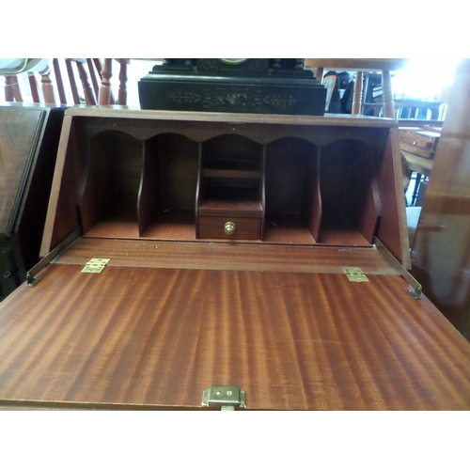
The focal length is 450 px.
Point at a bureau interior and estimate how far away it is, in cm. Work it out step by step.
Location: (231, 187)
Edges: (82, 181), (378, 193)
Apparent span = √((378 - 82)² + (193 - 181)²) = 296 px
Real span ≈ 73.2 cm
Depth = focal length · real span / apparent span = 450 · 73.2 / 296 = 111.3 cm
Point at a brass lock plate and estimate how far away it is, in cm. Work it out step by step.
Location: (224, 396)
Edges: (202, 396), (245, 397)
Apparent span = √((245 - 202)² + (397 - 396)²) = 43 px
Real span ≈ 6.1 cm
Depth = focal length · real span / apparent span = 450 · 6.1 / 43 = 63.8 cm
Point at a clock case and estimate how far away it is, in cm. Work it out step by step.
Location: (232, 86)
Edges: (138, 85), (324, 90)
Apparent span = √((324 - 138)² + (90 - 85)²) = 186 px
Real span ≈ 39.7 cm
Depth = focal length · real span / apparent span = 450 · 39.7 / 186 = 96.0 cm
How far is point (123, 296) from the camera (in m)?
0.81
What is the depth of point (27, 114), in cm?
99.4
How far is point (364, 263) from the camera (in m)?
0.94
